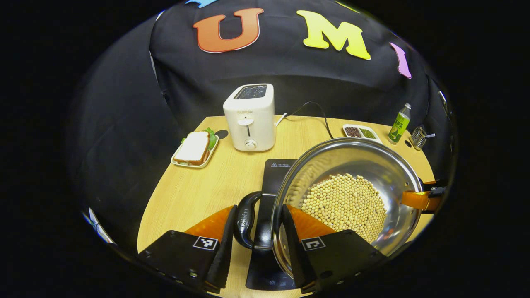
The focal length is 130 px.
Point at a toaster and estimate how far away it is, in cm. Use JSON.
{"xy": [249, 104], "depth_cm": 28.1}
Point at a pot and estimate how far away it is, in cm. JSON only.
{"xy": [354, 155], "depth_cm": 19.8}
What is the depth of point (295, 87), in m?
0.498
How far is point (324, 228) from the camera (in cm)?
8.2
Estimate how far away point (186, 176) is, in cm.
32.1
